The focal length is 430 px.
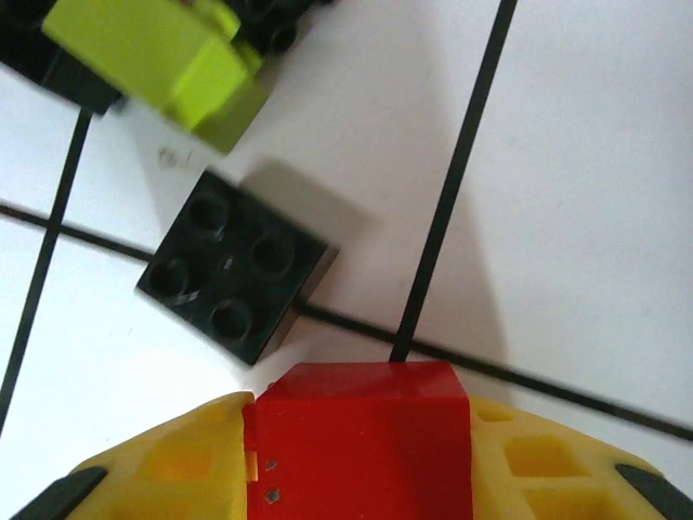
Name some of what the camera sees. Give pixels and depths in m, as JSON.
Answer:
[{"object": "small red plastic brick", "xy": [357, 443], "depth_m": 0.067}]

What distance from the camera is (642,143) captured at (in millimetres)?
99

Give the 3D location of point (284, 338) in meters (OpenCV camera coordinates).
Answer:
(-0.016, 0.019, 0.108)

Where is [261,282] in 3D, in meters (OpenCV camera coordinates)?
(-0.018, 0.004, 0.089)

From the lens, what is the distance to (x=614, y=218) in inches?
3.92

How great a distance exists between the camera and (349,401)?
68mm

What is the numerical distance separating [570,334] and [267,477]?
77mm

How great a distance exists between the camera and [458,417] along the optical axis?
0.07 meters

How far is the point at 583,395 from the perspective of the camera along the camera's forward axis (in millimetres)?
100

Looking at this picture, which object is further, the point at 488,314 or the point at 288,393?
the point at 488,314

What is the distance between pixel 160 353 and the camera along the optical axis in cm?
11.2

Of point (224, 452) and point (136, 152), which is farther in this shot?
point (136, 152)

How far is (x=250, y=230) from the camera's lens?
3.51 inches

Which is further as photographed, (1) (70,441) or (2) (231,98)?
(1) (70,441)

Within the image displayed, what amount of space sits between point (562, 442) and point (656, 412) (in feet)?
0.16

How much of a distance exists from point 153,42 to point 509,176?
8.2cm

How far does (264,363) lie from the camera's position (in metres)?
0.11

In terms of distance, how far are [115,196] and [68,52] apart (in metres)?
0.04
